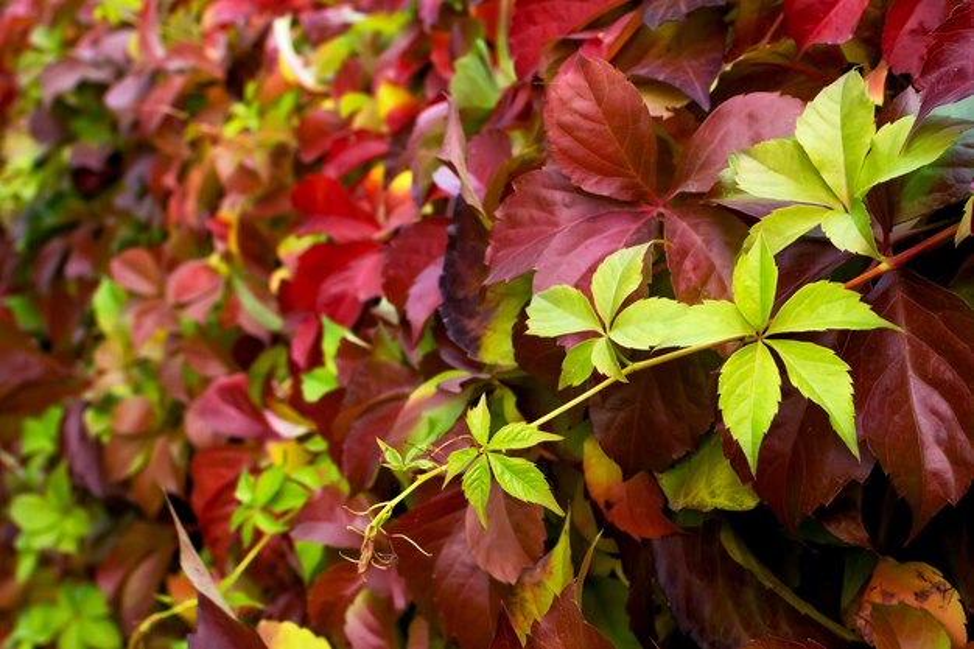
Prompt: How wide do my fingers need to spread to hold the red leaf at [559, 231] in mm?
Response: 49 mm

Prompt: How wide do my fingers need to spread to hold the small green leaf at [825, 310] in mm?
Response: 18 mm

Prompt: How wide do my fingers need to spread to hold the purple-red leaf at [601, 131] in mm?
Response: 43 mm

